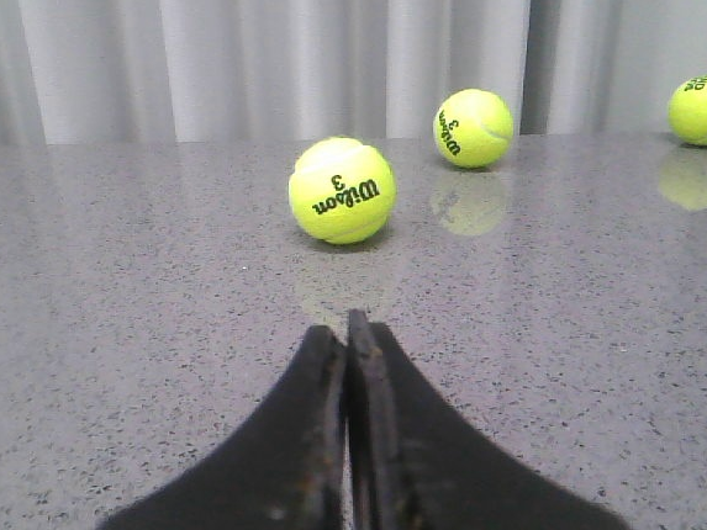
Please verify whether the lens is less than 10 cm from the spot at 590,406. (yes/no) no
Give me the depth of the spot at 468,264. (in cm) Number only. 36.3
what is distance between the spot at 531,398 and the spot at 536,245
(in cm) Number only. 15.7
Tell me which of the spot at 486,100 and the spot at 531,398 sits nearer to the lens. spot at 531,398
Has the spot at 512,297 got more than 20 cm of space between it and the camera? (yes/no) yes
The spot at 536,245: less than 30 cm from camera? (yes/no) no
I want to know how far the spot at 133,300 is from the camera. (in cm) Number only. 33.6
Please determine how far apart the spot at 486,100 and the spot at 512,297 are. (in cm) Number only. 24.2
